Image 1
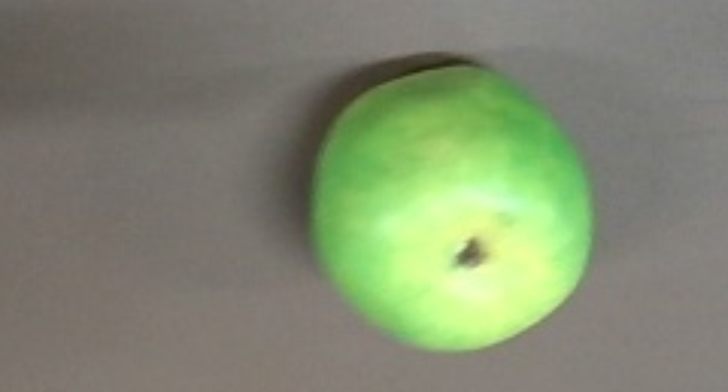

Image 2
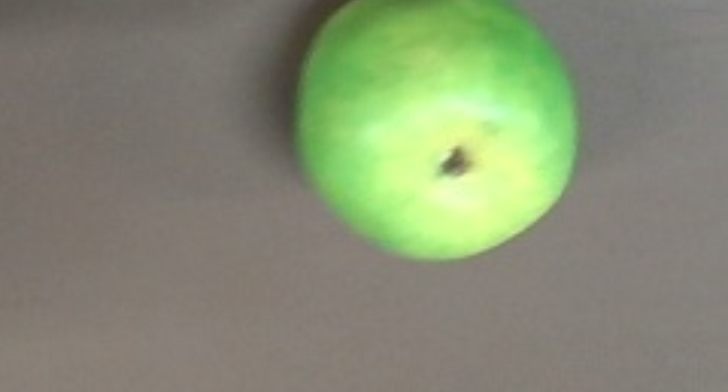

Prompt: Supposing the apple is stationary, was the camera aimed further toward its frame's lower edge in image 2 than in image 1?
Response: yes

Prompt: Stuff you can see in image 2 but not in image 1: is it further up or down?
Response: down

